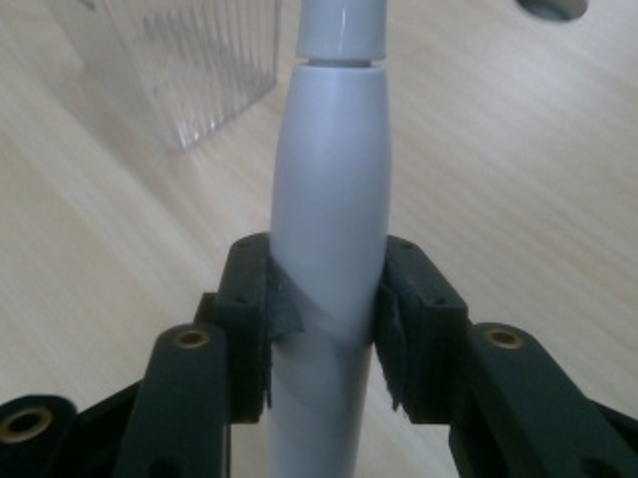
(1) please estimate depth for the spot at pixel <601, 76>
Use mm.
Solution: 283 millimetres
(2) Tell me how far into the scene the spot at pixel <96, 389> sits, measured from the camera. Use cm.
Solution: 18.4 centimetres
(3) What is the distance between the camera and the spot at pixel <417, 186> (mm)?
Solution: 240 millimetres
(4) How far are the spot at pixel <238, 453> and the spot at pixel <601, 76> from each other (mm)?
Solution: 301 millimetres
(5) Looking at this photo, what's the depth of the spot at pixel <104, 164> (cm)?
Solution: 23.1 centimetres
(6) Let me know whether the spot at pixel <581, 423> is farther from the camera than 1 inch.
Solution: yes
